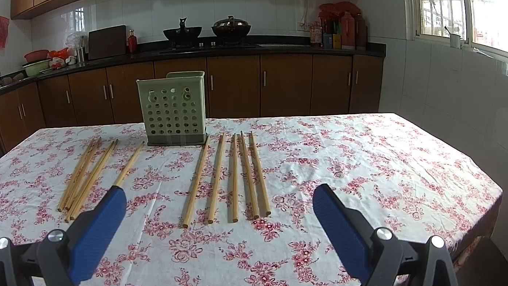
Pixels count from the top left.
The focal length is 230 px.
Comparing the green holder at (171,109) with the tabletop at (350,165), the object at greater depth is the green holder.
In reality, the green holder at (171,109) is 13.1 cm wide.
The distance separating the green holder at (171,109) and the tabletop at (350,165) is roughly 35.8 cm.
